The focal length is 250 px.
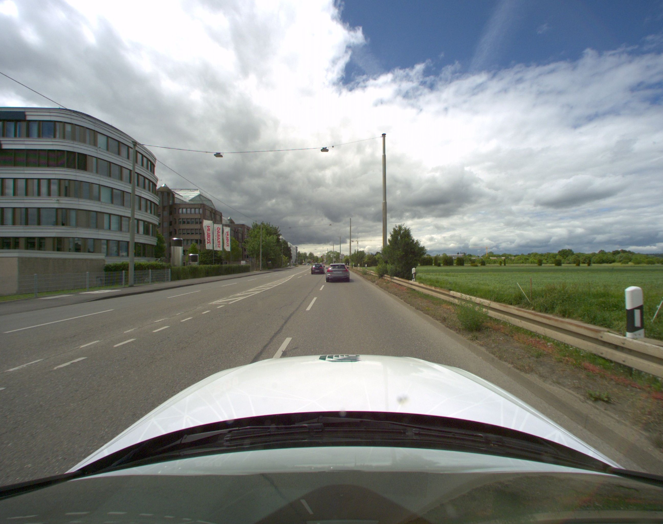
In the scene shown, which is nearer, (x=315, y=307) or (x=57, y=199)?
(x=315, y=307)

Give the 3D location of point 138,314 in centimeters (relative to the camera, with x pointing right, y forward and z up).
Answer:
(-642, 807, -173)

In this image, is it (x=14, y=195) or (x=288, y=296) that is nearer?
(x=288, y=296)

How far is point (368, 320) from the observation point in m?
6.46

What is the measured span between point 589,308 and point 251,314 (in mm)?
12657

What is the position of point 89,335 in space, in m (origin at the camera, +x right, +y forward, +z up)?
(-5.54, 5.57, -1.67)

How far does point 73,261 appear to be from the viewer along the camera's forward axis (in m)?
19.1

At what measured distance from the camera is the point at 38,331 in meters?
6.17

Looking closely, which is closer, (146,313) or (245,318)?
(245,318)

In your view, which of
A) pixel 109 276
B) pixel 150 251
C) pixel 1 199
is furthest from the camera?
pixel 150 251

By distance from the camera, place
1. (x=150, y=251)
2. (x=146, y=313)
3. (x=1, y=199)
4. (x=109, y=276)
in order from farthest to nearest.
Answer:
(x=150, y=251)
(x=1, y=199)
(x=109, y=276)
(x=146, y=313)

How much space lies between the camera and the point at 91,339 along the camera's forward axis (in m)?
5.27

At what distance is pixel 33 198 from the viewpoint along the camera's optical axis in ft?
97.0

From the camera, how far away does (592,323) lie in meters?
9.31

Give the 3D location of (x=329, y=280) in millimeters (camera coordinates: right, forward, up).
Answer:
(-577, 21272, -1676)

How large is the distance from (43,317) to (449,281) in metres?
26.2

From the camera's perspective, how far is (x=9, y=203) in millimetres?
29295

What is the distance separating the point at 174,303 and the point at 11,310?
5.52 metres

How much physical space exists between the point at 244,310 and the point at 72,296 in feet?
36.5

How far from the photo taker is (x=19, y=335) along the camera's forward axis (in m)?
5.82

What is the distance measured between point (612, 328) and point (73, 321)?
17193mm

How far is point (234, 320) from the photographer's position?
6785mm

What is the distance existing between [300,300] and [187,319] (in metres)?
4.20
